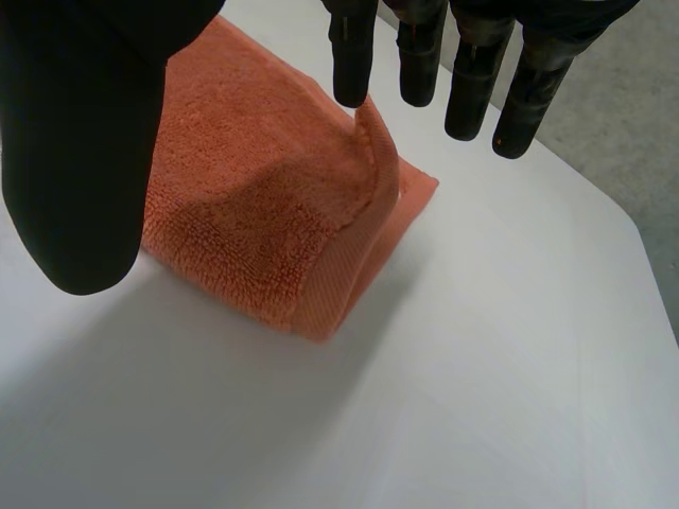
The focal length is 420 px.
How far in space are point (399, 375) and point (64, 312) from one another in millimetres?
150

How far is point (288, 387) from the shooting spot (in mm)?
178

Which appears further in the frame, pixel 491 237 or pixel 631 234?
pixel 631 234

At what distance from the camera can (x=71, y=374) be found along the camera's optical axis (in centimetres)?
14.0

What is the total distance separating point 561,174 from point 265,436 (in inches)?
21.18

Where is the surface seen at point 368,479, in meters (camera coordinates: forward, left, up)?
(0.175, -0.014, -0.096)

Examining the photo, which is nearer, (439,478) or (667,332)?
(439,478)

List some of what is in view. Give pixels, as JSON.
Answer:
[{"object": "hem", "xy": [361, 248]}]

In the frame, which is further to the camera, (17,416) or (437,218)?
(437,218)

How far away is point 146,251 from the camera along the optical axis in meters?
0.178

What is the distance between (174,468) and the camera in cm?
14.0

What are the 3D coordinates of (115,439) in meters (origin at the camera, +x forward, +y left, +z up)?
(0.136, 0.072, -0.062)

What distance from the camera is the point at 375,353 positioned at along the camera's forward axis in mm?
212

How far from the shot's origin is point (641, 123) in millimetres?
555

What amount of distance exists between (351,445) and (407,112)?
0.321 meters

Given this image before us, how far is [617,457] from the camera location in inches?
10.60

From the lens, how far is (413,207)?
298 millimetres

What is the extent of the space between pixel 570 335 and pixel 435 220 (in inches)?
5.38
